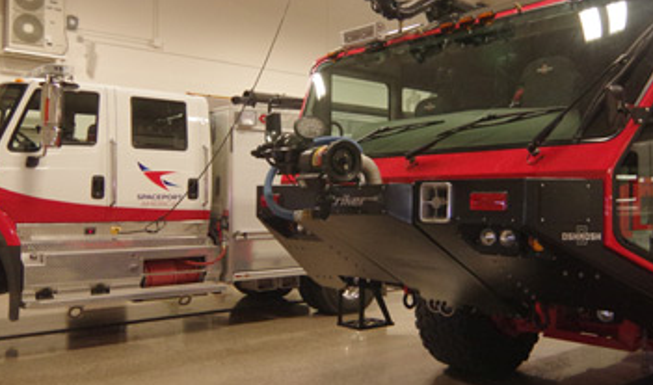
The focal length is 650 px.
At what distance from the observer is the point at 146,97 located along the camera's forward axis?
6.04m

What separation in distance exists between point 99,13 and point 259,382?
7484 mm

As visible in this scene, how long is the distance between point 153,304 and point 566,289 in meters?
6.47

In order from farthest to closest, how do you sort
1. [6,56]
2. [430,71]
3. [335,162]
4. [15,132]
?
1. [6,56]
2. [15,132]
3. [430,71]
4. [335,162]

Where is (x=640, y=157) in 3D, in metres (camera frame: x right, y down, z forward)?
(1.16, -0.13, 2.40)

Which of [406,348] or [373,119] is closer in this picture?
[373,119]

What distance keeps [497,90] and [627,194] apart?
3.22 feet

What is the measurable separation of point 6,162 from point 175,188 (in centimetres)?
150

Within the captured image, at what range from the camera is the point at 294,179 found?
3.36 meters

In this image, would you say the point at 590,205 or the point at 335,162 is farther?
the point at 335,162

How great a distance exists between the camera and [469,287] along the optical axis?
292 centimetres

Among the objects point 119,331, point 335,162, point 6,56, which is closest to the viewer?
point 335,162

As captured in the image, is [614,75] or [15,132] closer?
[614,75]

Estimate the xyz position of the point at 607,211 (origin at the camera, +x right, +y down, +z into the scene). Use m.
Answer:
(0.96, 0.06, 2.23)

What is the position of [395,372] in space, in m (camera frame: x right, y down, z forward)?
(0.49, 1.29, 4.75)

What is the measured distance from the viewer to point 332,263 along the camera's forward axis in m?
3.59

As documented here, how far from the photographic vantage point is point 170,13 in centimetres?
1080

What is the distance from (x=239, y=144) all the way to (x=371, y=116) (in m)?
2.90

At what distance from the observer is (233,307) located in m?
7.68

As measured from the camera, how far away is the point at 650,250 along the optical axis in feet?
7.91

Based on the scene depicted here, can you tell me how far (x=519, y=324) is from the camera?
143 inches

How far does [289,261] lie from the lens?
6.84 metres

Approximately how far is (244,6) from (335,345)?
7.78 metres
